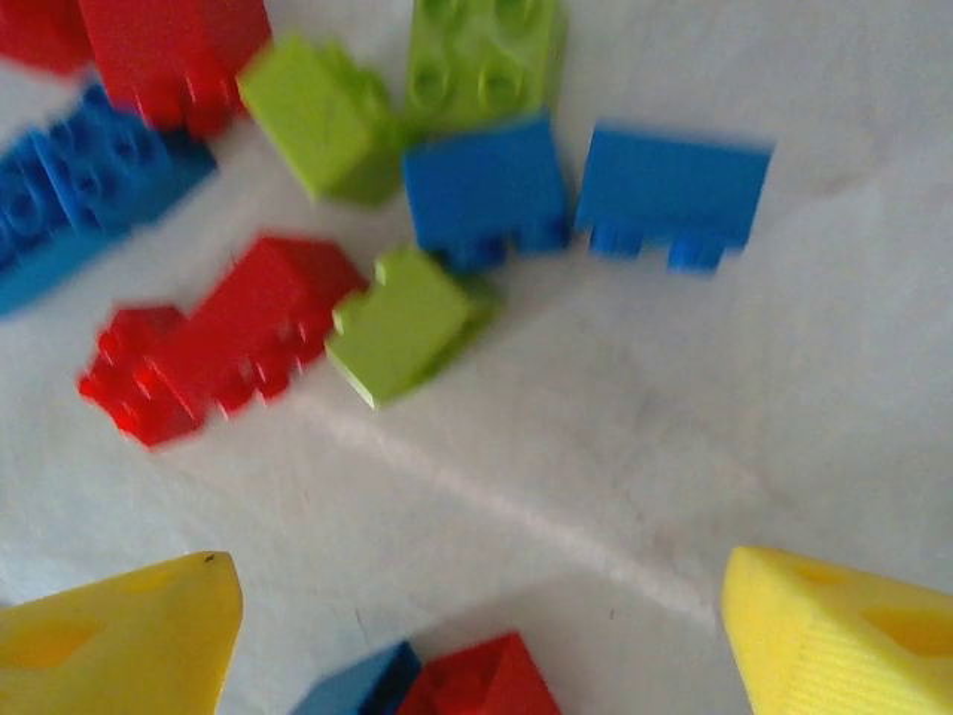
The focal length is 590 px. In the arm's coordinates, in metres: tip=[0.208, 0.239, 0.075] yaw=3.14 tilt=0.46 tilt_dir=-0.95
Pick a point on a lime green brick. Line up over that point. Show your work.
Lime green brick: at (405, 328)
Going straight down, the gripper lands at: (545, 472)
Error right in the image ≈ -0.025 m
Error up in the image ≈ 0.039 m
Image right, in the arm's axes = (cos(yaw), sin(yaw)) = (cos(3.14), sin(3.14)) = (-1.000, 0.002)
Image up, in the arm's axes = (-sin(yaw), cos(yaw)) = (-0.002, -1.000)
Move = error right × image right + error up × image up = -0.025 × (-1.000, 0.002) + 0.039 × (-0.002, -1.000) = (0.025, -0.039) m
Target = tip + move = (0.208, 0.239) + (0.025, -0.039) = (0.233, 0.200) m
Distance to move = √(0.025² + (-0.039)²) = 0.046 m
Lined up to begin with (within 0.02 m)? 0.046 ≥ 0.02, so no
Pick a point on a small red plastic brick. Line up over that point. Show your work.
Small red plastic brick: at (492, 678)
Going straight down, the gripper lands at: (545, 472)
Error right in the image ≈ -0.012 m
Error up in the image ≈ -0.052 m
Image right, in the arm's axes = (cos(yaw), sin(yaw)) = (cos(3.14), sin(3.14)) = (-1.000, 0.002)
Image up, in the arm's axes = (-sin(yaw), cos(yaw)) = (-0.002, -1.000)
Move = error right × image right + error up × image up = -0.012 × (-1.000, 0.002) + (-0.052) × (-0.002, -1.000) = (0.012, 0.052) m
Target = tip + move = (0.208, 0.239) + (0.012, 0.052) = (0.220, 0.291) m
Distance to move = √(0.012² + 0.052²) = 0.053 m
Lined up to begin with (within 0.02 m)? 0.053 ≥ 0.02, so no
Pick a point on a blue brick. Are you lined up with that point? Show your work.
Blue brick: at (484, 189)
Going straight down, the gripper lands at: (545, 472)
Error right in the image ≈ -0.007 m
Error up in the image ≈ 0.066 m
Image right, in the arm's axes = (cos(yaw), sin(yaw)) = (cos(3.14), sin(3.14)) = (-1.000, 0.002)
Image up, in the arm's axes = (-sin(yaw), cos(yaw)) = (-0.002, -1.000)
Move = error right × image right + error up × image up = -0.007 × (-1.000, 0.002) + 0.066 × (-0.002, -1.000) = (0.007, -0.066) m
Target = tip + move = (0.208, 0.239) + (0.007, -0.066) = (0.215, 0.173) m
Distance to move = √(0.007² + (-0.066)²) = 0.066 m
Lined up (within 0.02 m)? 0.066 ≥ 0.02, so no
